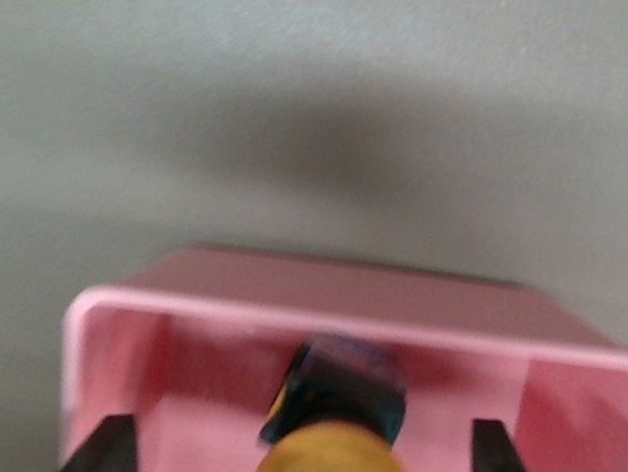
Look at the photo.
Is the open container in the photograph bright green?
No, the open container is pink.
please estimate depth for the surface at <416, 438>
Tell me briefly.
Depth: 0.237 metres.
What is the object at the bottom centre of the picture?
It is a blurry object with a rounded yellow-orange part in front of a dark, shiny part, though its exact identity is unclear.
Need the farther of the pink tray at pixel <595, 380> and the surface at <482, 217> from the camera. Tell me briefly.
That's the surface at <482, 217>.
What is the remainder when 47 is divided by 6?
The remainder is 5.
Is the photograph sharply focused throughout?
No, the photograph is noticeably blurry.
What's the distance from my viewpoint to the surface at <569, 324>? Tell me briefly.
Maybe 0.185 metres.
